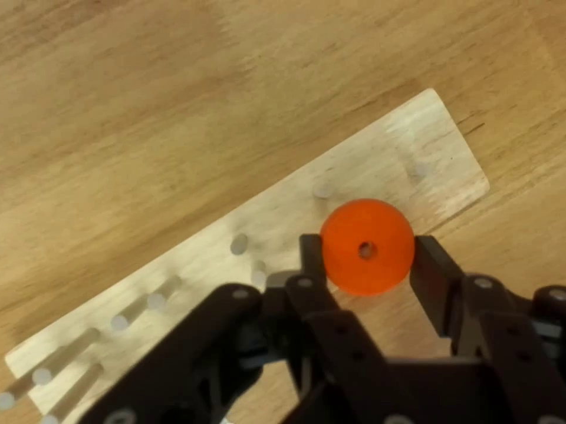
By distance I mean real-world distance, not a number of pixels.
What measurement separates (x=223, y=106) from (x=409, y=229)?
0.318 ft

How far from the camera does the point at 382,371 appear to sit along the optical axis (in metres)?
0.082

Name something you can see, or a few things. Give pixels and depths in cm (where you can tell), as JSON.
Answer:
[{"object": "orange ring", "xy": [367, 268]}, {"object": "pegs", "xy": [119, 321], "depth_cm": 16.8}]

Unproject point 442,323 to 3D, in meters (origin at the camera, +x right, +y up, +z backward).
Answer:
(0.051, -0.036, -0.138)

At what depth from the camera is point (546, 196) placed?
0.208 meters

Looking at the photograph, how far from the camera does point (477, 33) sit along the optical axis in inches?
7.95

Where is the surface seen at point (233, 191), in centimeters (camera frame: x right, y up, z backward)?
(-2.2, 0.9, -19.6)

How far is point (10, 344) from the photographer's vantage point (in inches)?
7.49

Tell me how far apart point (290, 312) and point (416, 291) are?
67mm

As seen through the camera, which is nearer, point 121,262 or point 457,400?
point 457,400

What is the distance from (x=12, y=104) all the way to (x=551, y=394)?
21.1cm

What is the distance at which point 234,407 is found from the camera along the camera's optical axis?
0.656 feet

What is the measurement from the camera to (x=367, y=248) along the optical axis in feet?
0.530

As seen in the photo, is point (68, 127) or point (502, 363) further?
point (68, 127)

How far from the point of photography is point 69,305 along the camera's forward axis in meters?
0.192

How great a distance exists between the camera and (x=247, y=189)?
0.197 meters

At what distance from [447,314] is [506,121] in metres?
0.117

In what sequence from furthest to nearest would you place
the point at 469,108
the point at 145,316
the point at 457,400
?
the point at 469,108, the point at 145,316, the point at 457,400
